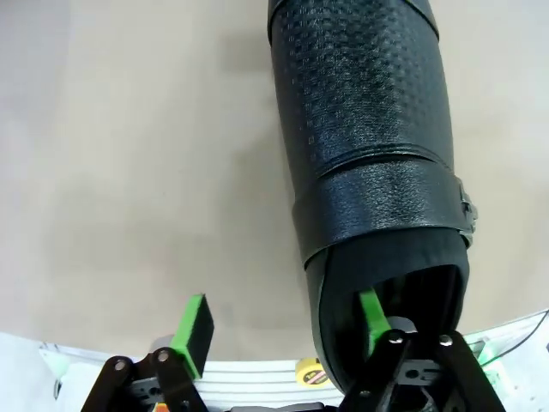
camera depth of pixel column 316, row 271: 10.6 cm
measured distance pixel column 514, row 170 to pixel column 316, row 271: 18.1 cm
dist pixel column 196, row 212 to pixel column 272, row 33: 11.0 cm
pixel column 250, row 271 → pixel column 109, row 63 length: 15.7 cm
